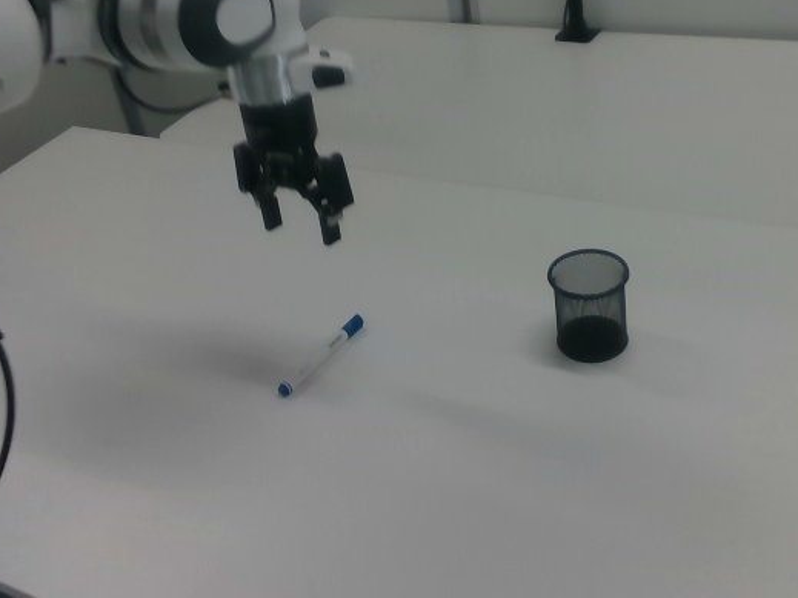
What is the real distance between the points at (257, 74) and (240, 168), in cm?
15.5
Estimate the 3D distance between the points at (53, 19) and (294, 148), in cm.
25.9
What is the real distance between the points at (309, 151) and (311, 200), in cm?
5.2
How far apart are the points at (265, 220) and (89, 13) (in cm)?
30.4
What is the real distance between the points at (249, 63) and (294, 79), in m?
0.045
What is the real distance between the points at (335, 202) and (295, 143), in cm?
7.2
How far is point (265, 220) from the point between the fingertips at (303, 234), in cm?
4.9
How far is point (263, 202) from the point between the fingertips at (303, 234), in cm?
5.8
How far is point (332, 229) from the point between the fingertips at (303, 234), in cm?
6.0
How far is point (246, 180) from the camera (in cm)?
104.0
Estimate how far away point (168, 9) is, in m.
0.804
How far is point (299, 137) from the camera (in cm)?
95.7
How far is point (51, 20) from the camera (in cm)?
80.4
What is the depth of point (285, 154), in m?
0.980
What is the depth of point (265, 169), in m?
0.998
